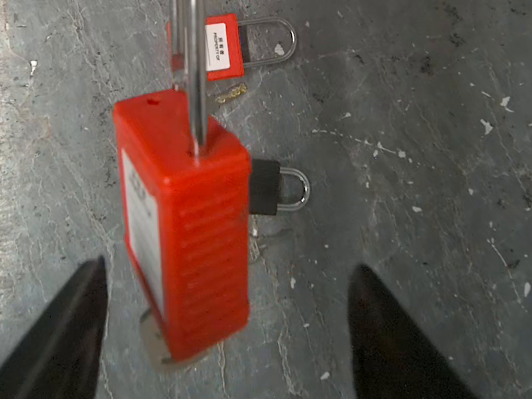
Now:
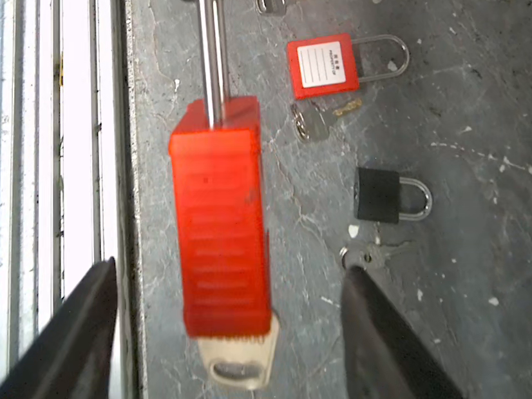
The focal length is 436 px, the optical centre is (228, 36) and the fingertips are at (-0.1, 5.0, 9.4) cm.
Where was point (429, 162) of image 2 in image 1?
[309, 150]
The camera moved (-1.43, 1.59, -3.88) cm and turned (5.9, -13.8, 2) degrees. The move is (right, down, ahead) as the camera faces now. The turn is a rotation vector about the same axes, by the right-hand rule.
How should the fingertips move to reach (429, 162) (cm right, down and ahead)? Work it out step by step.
Same point in image 1: (309, 150)
Lens distortion: small
With the camera's turn undone = (309, 150) rotated by (-5.9, 13.8, -2) degrees = (436, 206)
Disparity in y = 206 - 162 = 44 px
Pixels from centre = 206 - 36 = 170 px
Depth = (focal length · move down - pixels from centre · move ahead) / disparity = (436 · 1.59 - 170 · (-3.88)) / 44 = (693.24 - (-659.6)) / 44 = 1352.84 / 44 = 30.7 cm
Right of the camera ≈ 14.2 cm
Down from the camera ≈ 8.4 cm
Offset = (right, down, depth) - fingertips = (14.2, 8.4, 30.7) - (-0.1, 5.0, 9.4) = (14.3, 3.4, 21.3) cm
Would closing now pinch that exact spot? no
